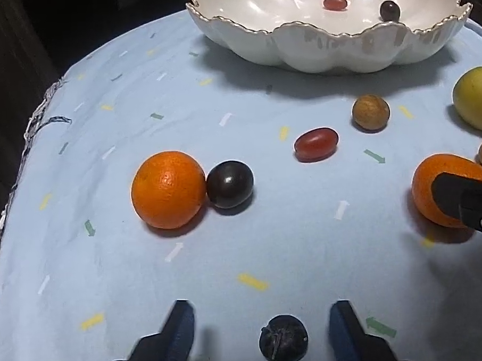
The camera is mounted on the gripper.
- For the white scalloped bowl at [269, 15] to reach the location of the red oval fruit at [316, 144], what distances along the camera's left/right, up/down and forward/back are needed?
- right: 24 millimeters; down: 202 millimeters; back: 142 millimeters
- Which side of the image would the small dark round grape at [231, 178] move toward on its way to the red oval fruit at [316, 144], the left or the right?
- right
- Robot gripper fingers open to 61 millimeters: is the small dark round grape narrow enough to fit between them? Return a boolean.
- true
